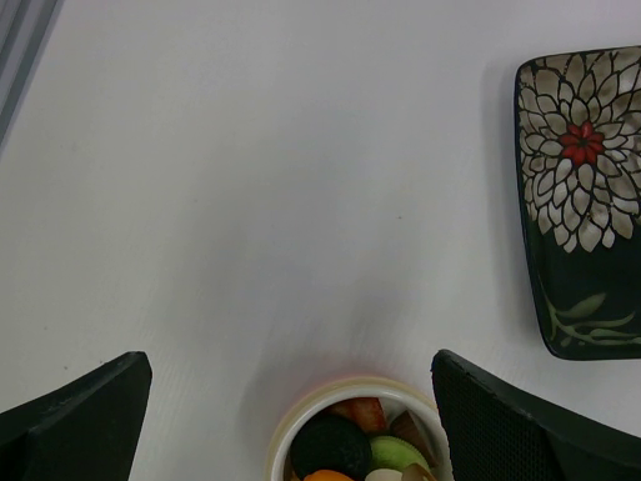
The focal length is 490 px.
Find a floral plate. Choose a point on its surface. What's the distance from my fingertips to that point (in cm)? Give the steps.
Where the fingertips would meet: pixel (286, 363), depth ≈ 14.9 cm
Floral plate: pixel (595, 111), depth ≈ 31.4 cm
Forward = object depth - fingertip depth = 31.4 - 14.9 = 16.5 cm
Right of the fingertips ≈ 20.2 cm
Down from the fingertips ≈ -14.2 cm
Distance = √(forward² + right² + down²) = √(16.5² + 20.2² + (-14.2)²) = 29.7 cm
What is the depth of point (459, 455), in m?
0.12
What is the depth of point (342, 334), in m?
0.32
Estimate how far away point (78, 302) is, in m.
0.33
